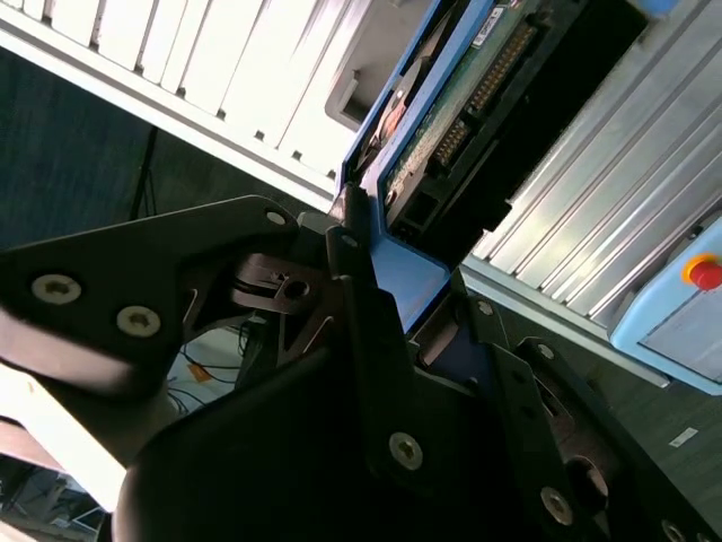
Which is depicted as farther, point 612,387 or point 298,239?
point 612,387

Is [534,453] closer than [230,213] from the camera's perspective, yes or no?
Yes

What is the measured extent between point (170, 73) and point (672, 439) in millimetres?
2366

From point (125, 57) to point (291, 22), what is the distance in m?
0.153

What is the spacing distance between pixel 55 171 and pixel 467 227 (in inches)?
57.97

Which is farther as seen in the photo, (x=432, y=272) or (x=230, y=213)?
(x=432, y=272)

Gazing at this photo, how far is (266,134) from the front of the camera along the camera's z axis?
0.431 m

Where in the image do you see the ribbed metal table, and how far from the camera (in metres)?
(170, 58), 0.396 metres

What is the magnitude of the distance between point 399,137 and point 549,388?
0.322ft

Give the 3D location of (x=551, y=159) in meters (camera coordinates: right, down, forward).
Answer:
(0.190, -0.107, 0.442)

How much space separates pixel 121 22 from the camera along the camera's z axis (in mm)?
380

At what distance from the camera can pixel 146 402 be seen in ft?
0.236

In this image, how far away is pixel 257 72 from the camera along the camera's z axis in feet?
1.319

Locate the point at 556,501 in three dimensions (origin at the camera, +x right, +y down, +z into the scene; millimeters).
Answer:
(33, 39, 73)

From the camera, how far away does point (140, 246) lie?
8.4cm

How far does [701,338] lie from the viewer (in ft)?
1.697

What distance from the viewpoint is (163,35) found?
0.386 metres

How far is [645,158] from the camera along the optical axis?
0.440 m
